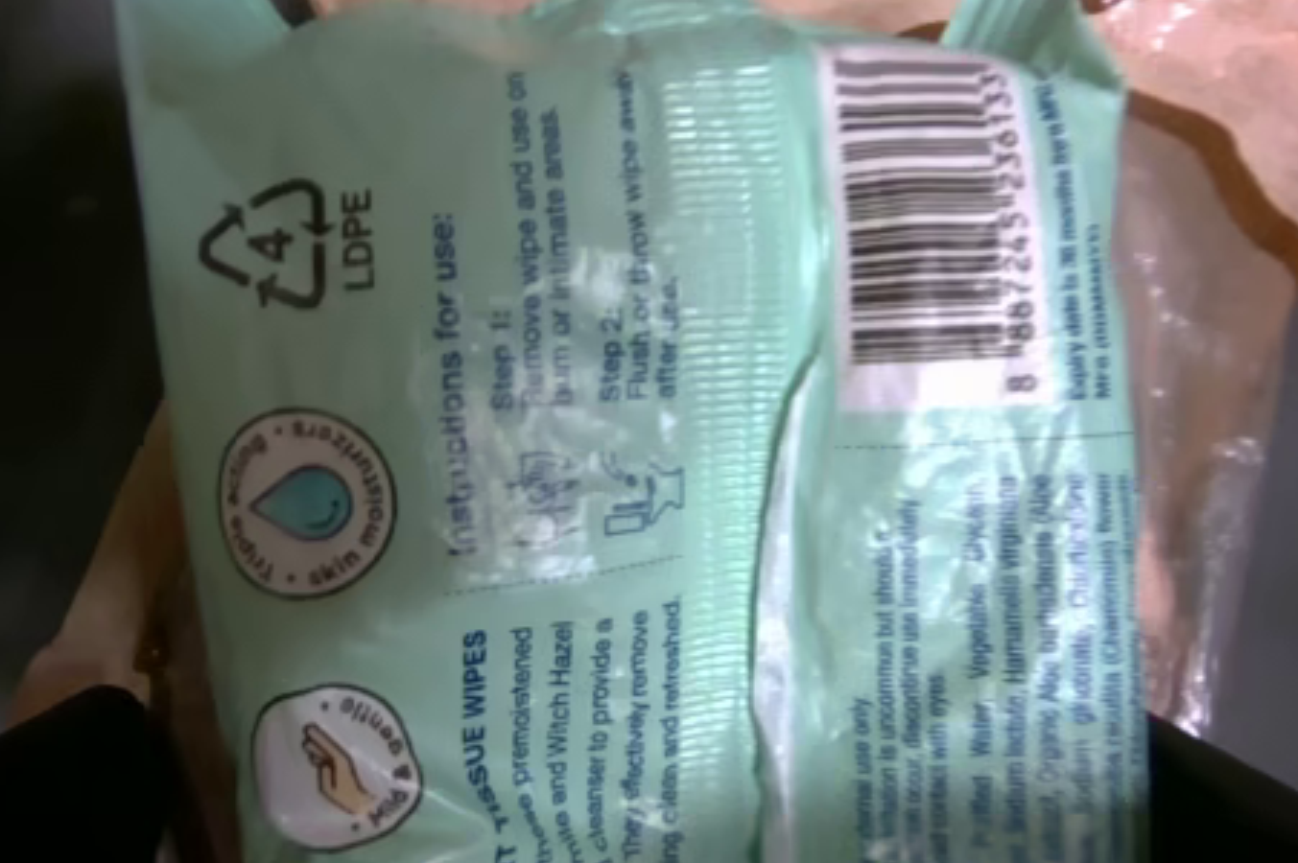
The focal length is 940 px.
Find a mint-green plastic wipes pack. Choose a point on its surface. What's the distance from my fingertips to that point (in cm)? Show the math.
Where the fingertips would meet: pixel (597, 744), depth ≈ 9.5 cm
Mint-green plastic wipes pack: pixel (640, 314), depth ≈ 6.6 cm
Ahead = object depth − fingertip depth = 6.6 − 9.5 = -2.9 cm
Right of the fingertips ≈ 0.3 cm
Down from the fingertips ≈ -4.1 cm
Total distance = √(ahead² + right² + down²) = √((-2.9)² + 0.3² + (-4.1)²) = 5.0 cm
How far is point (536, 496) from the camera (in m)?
0.065
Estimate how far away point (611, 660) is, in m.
0.067
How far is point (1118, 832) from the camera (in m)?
0.076
